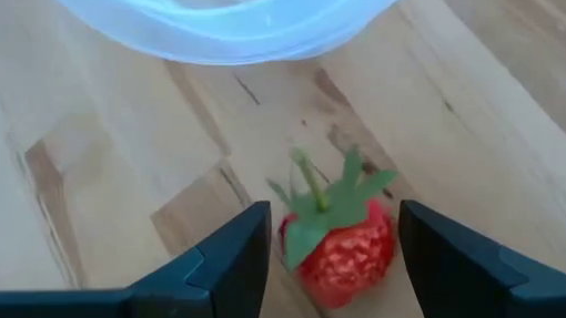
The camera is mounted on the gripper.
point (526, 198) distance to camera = 10.0 cm
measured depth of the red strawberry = 10.3 cm
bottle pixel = No bottle in view
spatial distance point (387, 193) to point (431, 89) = 3.6 cm
